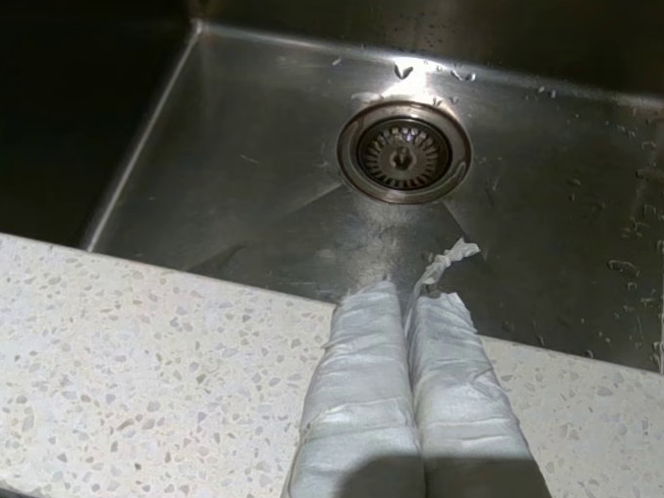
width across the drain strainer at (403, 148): 12 centimeters
